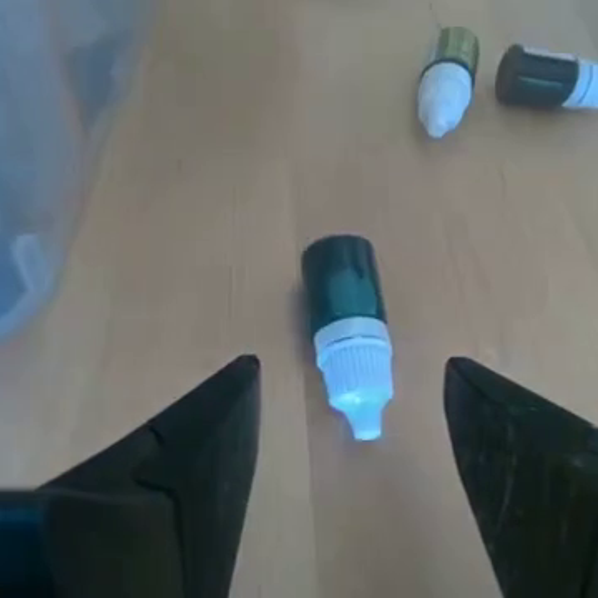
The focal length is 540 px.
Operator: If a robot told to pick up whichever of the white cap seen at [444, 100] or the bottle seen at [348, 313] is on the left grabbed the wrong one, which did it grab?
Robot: the white cap
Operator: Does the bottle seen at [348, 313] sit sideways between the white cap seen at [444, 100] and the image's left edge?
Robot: yes
